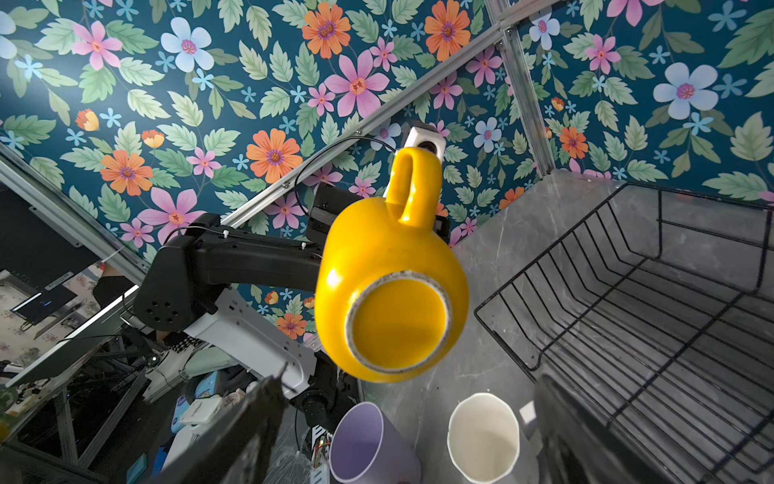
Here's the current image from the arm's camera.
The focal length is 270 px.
[INFO] fingers to the yellow mug at column 391, row 298 forward along the tool axis (cm): 3.9
[INFO] horizontal and vertical gripper correction for the handle at column 415, row 177 (cm): 0.7 to the right, then 5.0 up
[INFO] left-right and up-down from the tool axis to the yellow mug at column 391, row 298 (cm): 0.5 to the left, then 0.5 up
[INFO] remaining TCP advance to the handle at column 415, row 177 (cm): 7.2
